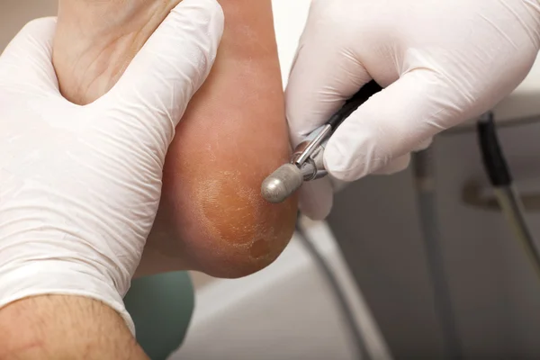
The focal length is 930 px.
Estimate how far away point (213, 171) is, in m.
0.452
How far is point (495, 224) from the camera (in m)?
0.680
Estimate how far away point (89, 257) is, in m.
0.418
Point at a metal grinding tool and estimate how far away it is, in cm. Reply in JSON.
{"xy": [311, 152], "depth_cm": 46.1}
